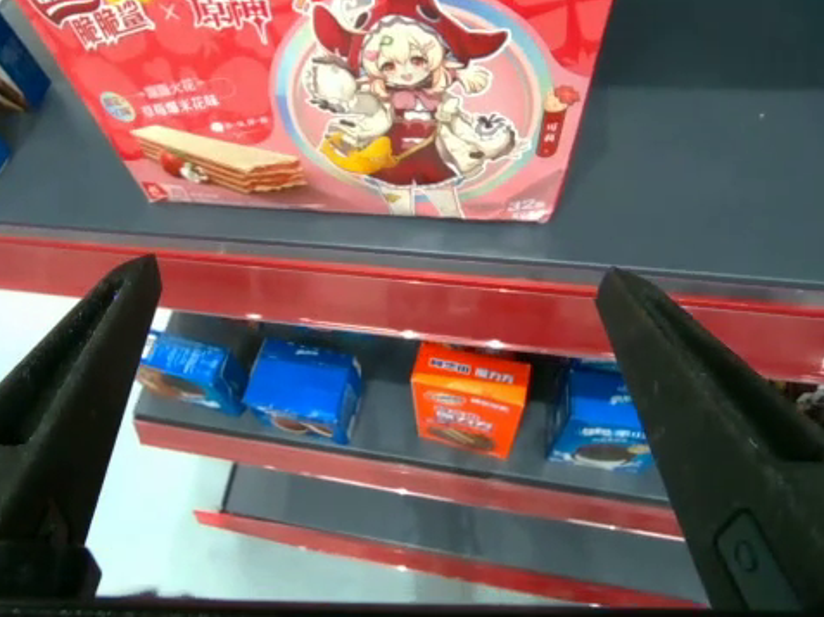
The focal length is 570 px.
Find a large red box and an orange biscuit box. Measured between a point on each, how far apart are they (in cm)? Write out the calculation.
Large red box: at (354, 104), depth ≈ 23.4 cm
Orange biscuit box: at (469, 386), depth ≈ 51.0 cm
Difference in the image plane ≈ 18.8 cm
Depth difference = 51.0 - 23.4 = 27.6 cm
Total distance = sqrt(difference in the image plane^2 + depth difference^2) = sqrt(18.8^2 + 27.6^2) = 33.4 cm
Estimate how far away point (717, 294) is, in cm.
25.3
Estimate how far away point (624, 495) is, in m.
0.614
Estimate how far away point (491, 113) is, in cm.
22.6
